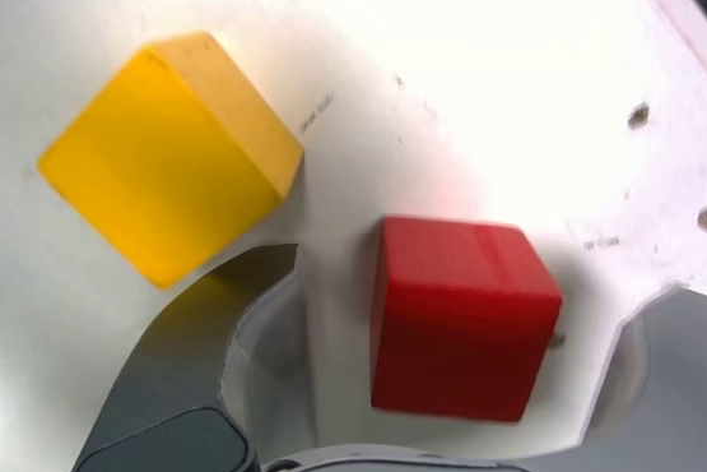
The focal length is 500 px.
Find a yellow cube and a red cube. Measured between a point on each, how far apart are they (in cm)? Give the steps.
Yellow cube: pixel (172, 154), depth: about 10.3 cm
Red cube: pixel (457, 315), depth: about 10.9 cm
Difference in the image plane: about 7.0 cm
Depth difference = 10.9 - 10.3 = 0.6 cm
Distance = sqrt(difference in the image plane^2 + depth difference^2) = sqrt(7.0^2 + 0.6^2) = 7.0 cm
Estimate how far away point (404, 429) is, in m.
0.187
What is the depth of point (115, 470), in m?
0.069
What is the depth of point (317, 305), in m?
0.166
